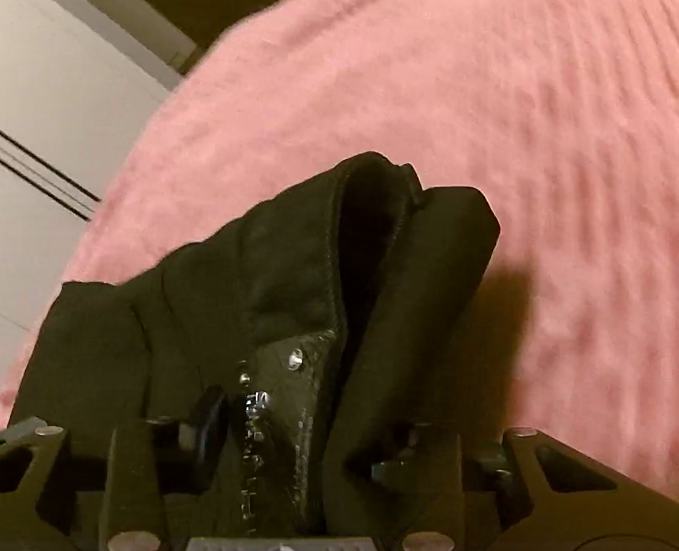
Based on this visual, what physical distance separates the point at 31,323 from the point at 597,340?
5.120 ft

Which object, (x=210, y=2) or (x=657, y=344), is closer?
(x=657, y=344)

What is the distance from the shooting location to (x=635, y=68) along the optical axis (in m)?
0.207

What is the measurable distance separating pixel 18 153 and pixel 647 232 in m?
1.538

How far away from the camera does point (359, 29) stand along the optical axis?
0.403 m

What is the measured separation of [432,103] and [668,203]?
16.4 cm

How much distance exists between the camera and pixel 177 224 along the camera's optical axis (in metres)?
0.451

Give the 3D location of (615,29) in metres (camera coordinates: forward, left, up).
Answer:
(0.223, -0.155, 0.133)

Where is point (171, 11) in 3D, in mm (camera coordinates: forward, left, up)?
(2808, 1037, 1722)

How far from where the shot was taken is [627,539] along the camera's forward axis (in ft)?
0.178

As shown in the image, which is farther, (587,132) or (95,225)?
(95,225)

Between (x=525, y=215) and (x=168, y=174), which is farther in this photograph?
(x=168, y=174)

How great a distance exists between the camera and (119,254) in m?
0.513

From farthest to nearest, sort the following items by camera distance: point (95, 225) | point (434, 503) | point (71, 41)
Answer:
point (71, 41) > point (95, 225) > point (434, 503)

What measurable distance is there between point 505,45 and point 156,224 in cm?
36.6

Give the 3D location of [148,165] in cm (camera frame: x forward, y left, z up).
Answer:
(59.7, 24.0, 14.1)

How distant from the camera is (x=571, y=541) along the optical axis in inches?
2.21

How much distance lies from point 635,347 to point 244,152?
1.166 feet

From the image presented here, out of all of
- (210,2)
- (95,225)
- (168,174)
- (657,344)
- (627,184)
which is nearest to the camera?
(657,344)

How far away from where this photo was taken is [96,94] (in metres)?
1.362

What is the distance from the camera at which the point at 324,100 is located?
38.1cm

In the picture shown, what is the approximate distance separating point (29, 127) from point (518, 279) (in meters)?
1.494

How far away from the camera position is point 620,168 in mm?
194
